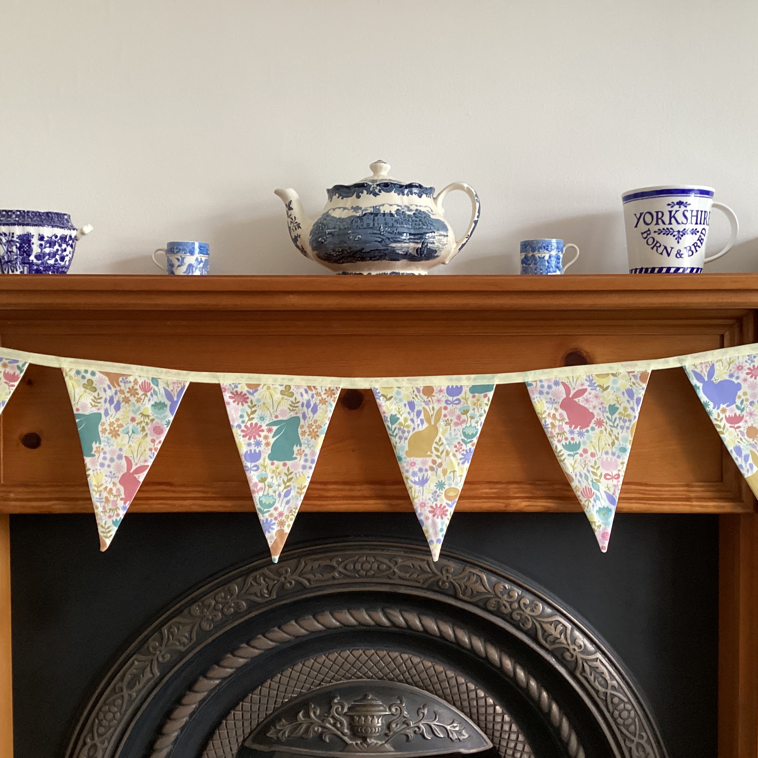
### I'm checking: the blue and white teapot near (378, 226) further than 3 m from the camera? (yes/no)
No.

### What's the depth of the point at (272, 635) in this frame in metres? Just the number.
1.31

### What's the z-distance of the white mug with blue rim near (672, 228) from the camera in metres? Just the number.
1.23

### The point at (659, 46) is how far from the camera in metres? Just the number.
1.35

### What's the range from the camera to the point at (81, 570) in metres? Just the number.
1.31

